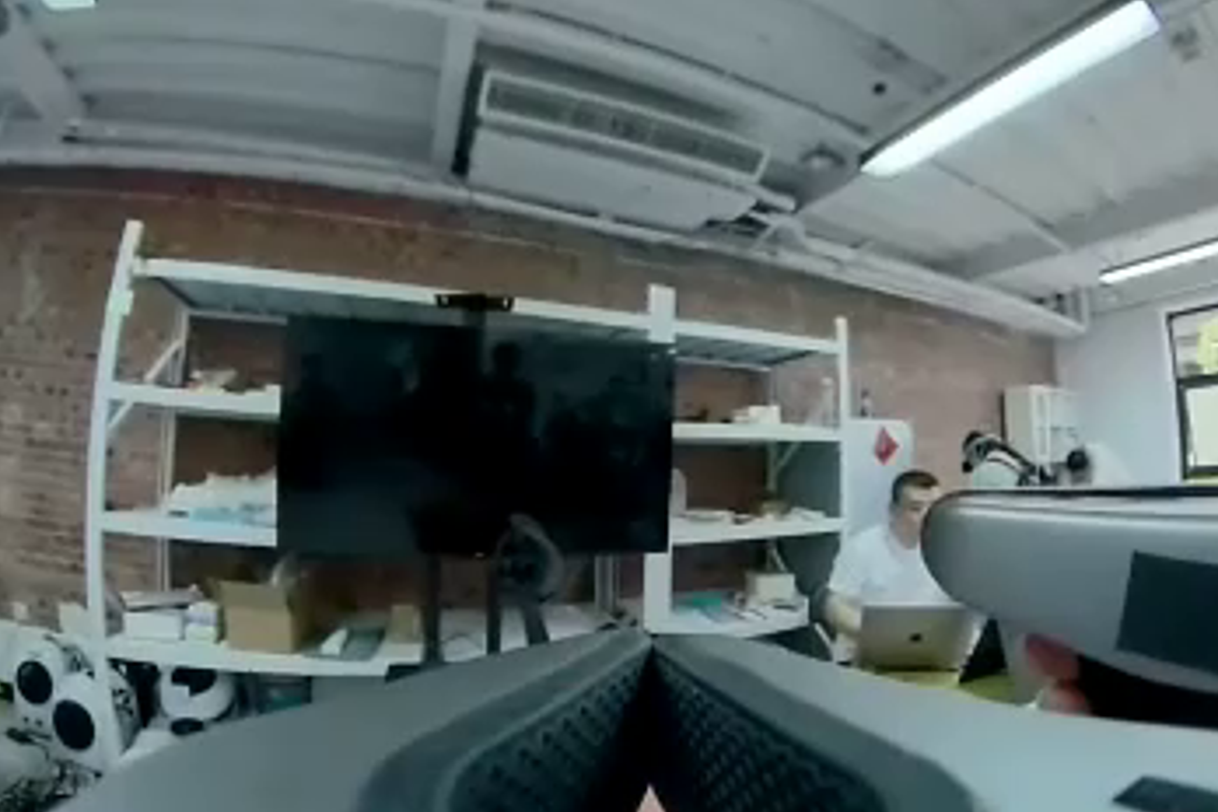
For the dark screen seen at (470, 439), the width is 0.74 metres.
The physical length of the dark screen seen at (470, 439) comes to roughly 1.20 metres.
